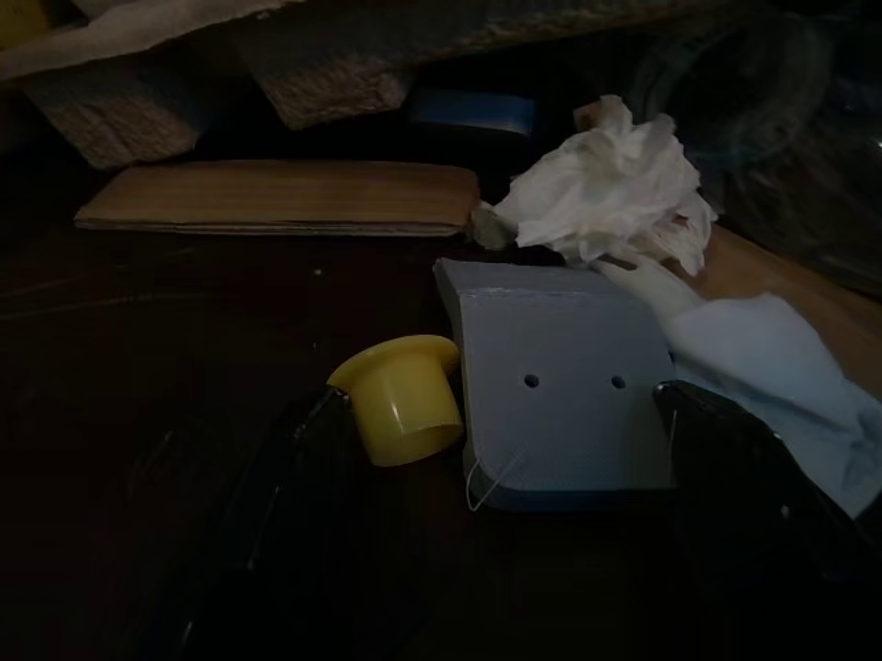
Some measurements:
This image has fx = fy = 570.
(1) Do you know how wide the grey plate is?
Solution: 4.5 cm
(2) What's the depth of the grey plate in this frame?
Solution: 11.5 cm
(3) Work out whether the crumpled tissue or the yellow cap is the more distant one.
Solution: The crumpled tissue
